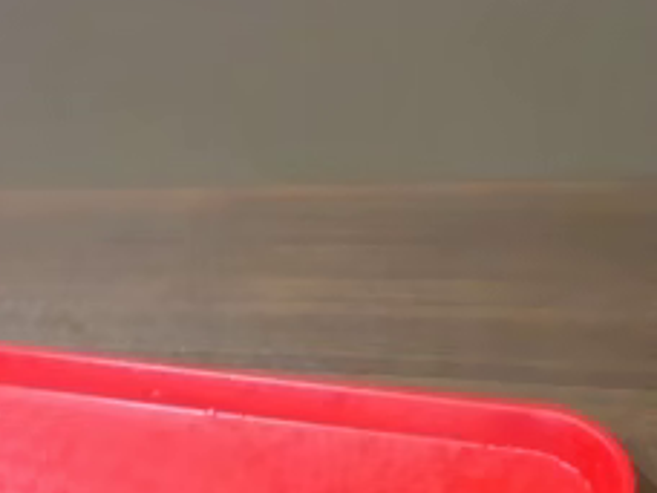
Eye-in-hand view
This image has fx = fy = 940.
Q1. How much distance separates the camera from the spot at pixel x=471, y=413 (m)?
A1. 0.391 m from the camera.

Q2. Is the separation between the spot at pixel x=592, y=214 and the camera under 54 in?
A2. Yep

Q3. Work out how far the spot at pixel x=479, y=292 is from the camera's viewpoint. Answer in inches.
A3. Its depth is about 19.9 in.

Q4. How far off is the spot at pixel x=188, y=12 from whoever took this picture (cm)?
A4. The spot at pixel x=188, y=12 sits about 65.9 cm away.

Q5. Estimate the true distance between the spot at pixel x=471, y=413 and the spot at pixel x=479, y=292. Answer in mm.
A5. Just about 125 mm.

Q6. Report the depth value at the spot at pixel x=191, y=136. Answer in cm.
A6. I'd say 70.8 cm.

